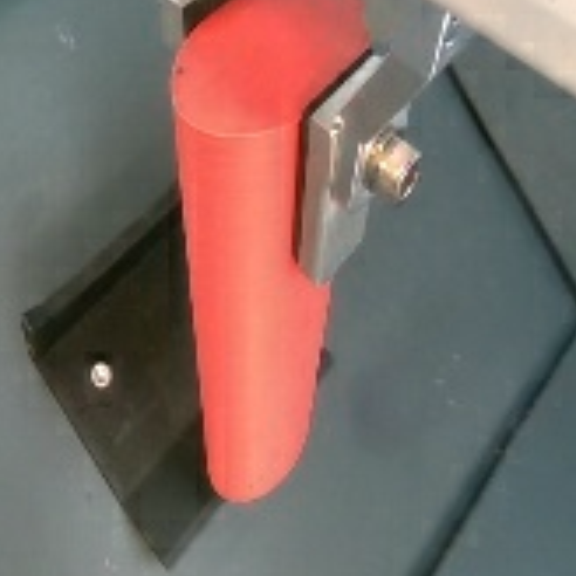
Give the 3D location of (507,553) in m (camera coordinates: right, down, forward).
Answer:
(0.131, 0.119, 0.337)

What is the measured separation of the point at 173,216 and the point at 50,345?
80 mm

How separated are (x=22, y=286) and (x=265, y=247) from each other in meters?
0.196

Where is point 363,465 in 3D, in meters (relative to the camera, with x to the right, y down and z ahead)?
(0.046, 0.082, 0.341)

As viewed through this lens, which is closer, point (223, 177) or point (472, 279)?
point (223, 177)

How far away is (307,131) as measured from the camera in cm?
12.2

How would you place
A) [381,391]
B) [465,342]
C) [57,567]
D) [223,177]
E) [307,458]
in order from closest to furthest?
[223,177]
[57,567]
[307,458]
[381,391]
[465,342]

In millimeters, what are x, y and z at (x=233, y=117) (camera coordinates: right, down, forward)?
(-12, -28, 118)

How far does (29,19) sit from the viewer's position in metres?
0.305

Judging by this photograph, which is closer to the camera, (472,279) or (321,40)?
(321,40)

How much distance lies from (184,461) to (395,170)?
0.204 m

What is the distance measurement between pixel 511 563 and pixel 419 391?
9.1cm

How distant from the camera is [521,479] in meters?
0.361

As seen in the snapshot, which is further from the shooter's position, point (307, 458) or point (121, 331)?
point (307, 458)

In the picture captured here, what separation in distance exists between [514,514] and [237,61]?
1.003 ft

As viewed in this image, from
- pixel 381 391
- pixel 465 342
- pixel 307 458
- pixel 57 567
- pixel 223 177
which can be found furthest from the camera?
pixel 465 342

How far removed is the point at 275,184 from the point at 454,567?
0.276m

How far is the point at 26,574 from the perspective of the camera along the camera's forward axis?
0.844ft

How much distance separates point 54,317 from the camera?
22.7 centimetres

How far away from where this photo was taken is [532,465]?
36.5 centimetres

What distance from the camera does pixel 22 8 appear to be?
0.999 feet

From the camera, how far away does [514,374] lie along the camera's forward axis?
40.0 cm

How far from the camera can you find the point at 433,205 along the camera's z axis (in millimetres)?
397
